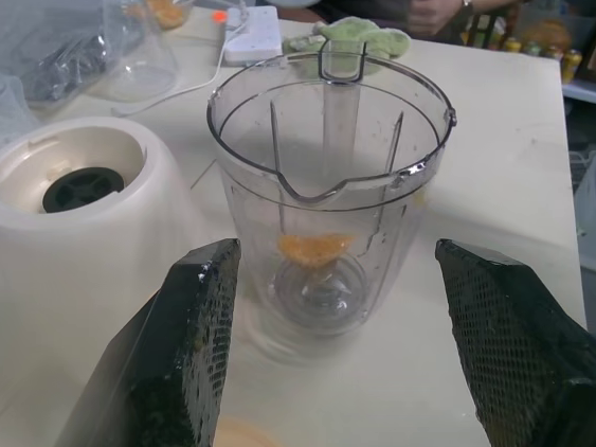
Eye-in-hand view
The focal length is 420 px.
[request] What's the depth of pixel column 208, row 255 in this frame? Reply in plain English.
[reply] Pixel column 208, row 255 has a depth from the camera of 3.3 inches.
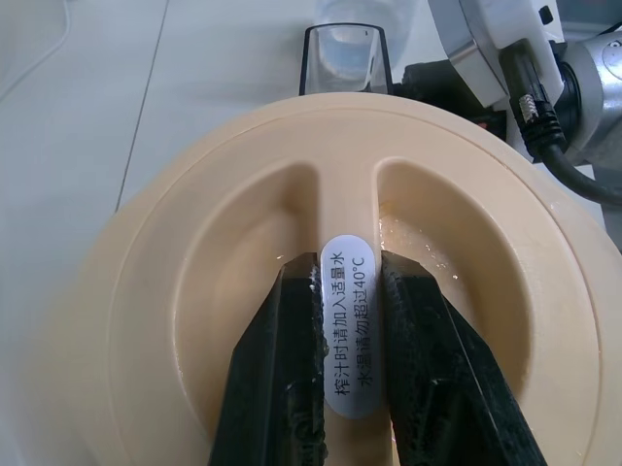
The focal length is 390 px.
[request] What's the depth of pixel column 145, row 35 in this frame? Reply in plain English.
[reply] Pixel column 145, row 35 has a depth from the camera of 13.7 inches.
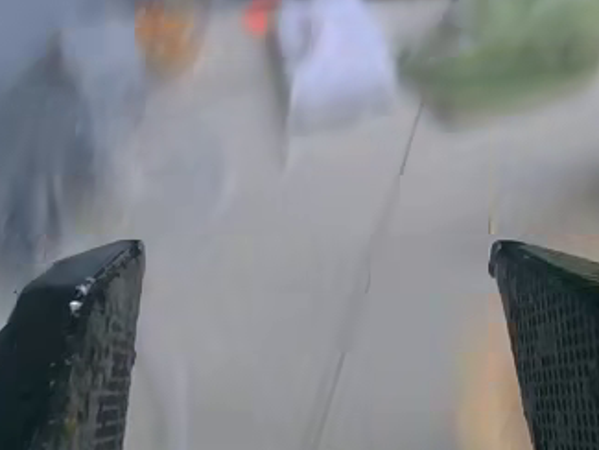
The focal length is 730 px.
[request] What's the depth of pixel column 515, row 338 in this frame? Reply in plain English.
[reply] Pixel column 515, row 338 has a depth from the camera of 4.0 inches.
